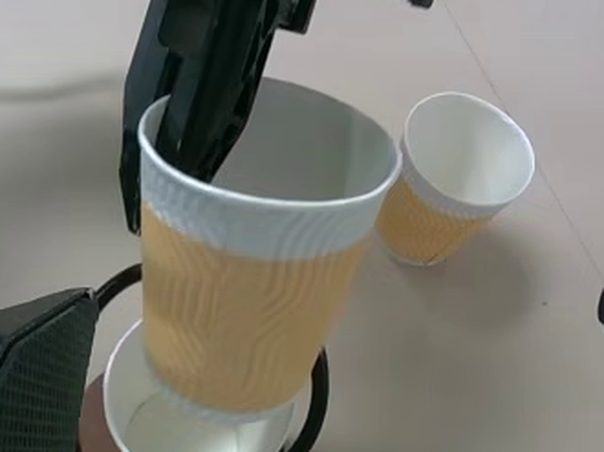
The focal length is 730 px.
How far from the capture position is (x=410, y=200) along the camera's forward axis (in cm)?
37.8

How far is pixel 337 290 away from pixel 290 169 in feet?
0.167

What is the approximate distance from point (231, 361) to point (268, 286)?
0.033 meters

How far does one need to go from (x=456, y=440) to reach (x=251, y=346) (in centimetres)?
21.4

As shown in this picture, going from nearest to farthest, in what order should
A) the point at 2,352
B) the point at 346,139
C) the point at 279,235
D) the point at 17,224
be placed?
the point at 2,352 → the point at 279,235 → the point at 346,139 → the point at 17,224

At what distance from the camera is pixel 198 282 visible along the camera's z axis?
188mm

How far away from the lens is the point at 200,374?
212 millimetres

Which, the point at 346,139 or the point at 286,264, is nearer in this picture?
the point at 286,264

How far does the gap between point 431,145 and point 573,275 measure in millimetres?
137

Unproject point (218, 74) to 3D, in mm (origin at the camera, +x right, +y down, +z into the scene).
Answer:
(-22, -41, 194)

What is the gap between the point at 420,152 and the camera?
0.397m

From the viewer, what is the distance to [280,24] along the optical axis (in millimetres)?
211

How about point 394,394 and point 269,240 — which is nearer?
point 269,240

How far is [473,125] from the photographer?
397mm

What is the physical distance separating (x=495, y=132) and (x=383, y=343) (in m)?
0.129

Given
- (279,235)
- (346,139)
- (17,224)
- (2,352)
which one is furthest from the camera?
(17,224)

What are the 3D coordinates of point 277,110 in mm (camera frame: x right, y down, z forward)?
(-8, -36, 228)

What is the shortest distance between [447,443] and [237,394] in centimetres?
19.6

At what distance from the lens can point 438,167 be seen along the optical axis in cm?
40.5

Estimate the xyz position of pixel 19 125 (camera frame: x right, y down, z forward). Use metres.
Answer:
(-0.164, -0.058, 0.412)

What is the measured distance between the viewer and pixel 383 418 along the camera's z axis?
374mm

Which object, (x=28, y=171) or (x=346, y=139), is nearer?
(x=346, y=139)

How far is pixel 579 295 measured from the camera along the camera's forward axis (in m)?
0.449
